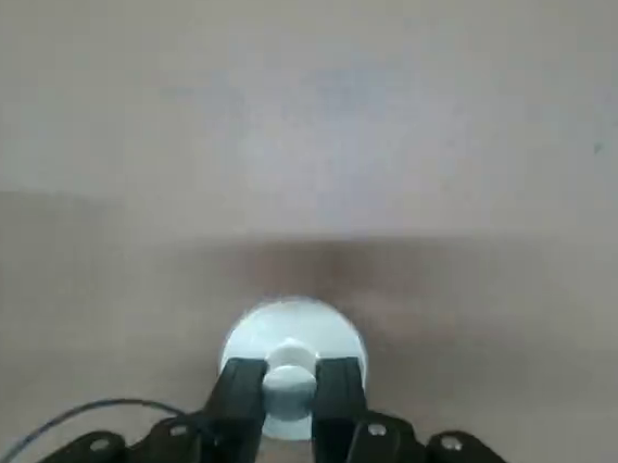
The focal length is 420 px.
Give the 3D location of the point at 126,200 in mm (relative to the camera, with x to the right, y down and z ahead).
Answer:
(-98, -16, 228)

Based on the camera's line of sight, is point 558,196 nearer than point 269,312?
No

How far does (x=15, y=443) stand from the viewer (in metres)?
0.243

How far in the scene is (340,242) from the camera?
0.223 m

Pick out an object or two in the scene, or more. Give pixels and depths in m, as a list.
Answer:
- metal lid (294,328): 0.151 m

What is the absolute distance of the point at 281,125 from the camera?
0.220m

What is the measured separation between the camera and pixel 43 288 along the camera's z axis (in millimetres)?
235

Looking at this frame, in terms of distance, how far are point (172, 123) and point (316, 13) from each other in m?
0.093

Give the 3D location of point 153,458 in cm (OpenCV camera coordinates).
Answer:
(-3.4, 4.9, 8.9)

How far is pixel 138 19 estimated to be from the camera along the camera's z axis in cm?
22.1

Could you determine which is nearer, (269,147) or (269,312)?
(269,312)

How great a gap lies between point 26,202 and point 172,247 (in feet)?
0.274

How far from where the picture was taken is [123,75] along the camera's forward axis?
22.3 centimetres

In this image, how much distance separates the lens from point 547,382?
0.725 ft

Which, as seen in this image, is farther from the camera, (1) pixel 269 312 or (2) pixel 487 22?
(2) pixel 487 22

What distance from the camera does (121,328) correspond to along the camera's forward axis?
23.4 centimetres

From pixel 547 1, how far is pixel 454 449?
0.711 ft

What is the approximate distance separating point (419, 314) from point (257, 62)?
6.16 inches
